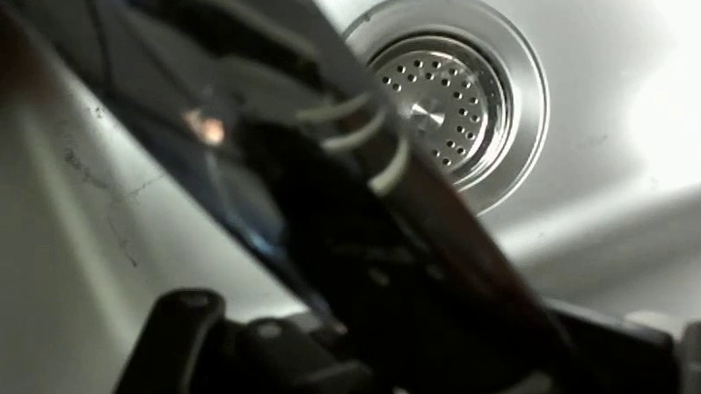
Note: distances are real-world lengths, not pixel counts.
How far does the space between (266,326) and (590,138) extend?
29.6 cm

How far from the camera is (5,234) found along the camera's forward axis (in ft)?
0.917

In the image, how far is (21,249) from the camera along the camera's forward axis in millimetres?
286

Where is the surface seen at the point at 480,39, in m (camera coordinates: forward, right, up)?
(0.367, 0.072, 0.088)

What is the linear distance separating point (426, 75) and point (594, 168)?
107 mm

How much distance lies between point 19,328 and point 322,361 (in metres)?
0.201

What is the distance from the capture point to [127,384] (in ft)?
0.323

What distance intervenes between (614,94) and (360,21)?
0.478ft

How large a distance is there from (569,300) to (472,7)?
0.858 ft

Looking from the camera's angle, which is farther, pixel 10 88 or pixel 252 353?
pixel 10 88

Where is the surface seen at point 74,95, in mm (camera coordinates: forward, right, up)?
(341, -147, 54)

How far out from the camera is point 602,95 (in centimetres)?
36.6

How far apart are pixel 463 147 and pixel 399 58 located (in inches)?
2.43

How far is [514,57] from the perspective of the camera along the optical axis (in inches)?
14.47

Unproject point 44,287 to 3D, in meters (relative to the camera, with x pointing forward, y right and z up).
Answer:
(0.290, -0.141, -0.042)

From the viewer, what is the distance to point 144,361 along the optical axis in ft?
0.342

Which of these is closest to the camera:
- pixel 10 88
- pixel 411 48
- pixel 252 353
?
pixel 252 353

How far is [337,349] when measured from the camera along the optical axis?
0.389 feet

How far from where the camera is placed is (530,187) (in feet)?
1.222

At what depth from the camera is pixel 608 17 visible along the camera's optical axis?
1.199 ft

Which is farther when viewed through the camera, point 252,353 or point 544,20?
point 544,20

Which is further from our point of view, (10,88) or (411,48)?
(411,48)

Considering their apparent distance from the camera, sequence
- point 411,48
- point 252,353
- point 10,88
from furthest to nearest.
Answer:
point 411,48 > point 10,88 > point 252,353
